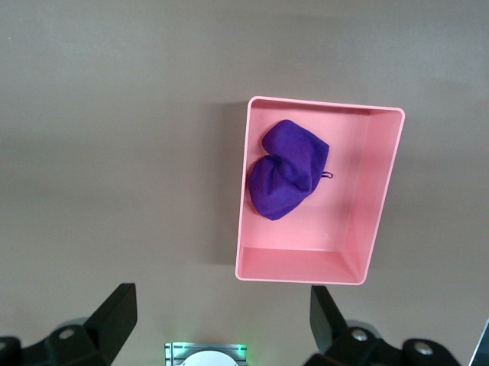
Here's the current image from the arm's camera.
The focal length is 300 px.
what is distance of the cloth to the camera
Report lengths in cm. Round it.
About 53 centimeters.
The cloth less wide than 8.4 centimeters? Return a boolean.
False
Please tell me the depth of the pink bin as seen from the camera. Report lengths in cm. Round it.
About 50 centimeters.
